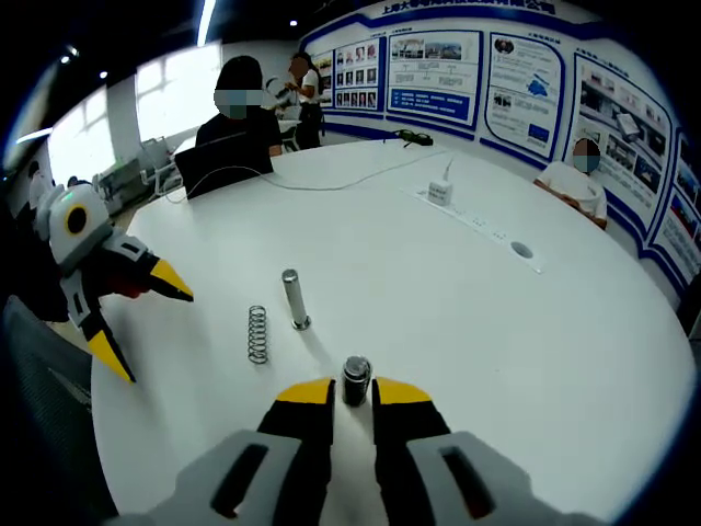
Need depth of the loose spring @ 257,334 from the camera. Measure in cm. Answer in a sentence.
It's about 18.2 cm away.
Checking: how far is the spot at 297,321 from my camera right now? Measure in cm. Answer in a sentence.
I'd say 18.5 cm.
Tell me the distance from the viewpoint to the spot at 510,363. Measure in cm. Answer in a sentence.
The spot at 510,363 sits about 15.9 cm away.
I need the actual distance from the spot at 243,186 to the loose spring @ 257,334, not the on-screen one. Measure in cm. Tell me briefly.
~39.3 cm
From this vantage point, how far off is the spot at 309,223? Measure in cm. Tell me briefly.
About 31.9 cm from the camera.
